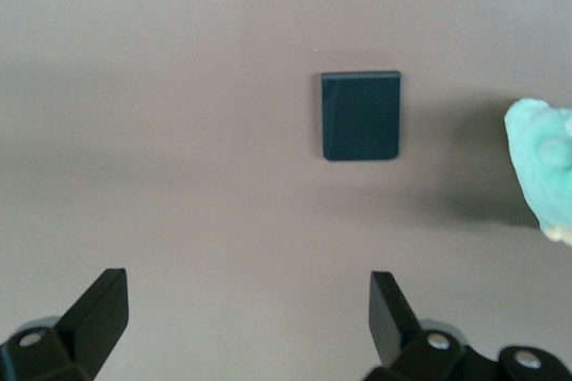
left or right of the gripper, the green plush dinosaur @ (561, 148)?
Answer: right
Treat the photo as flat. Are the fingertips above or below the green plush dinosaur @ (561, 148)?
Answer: below
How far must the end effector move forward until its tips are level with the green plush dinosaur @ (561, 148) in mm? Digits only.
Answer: 136
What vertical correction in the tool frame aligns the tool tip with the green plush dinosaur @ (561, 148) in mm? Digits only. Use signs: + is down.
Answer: -32
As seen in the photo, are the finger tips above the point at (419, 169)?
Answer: no
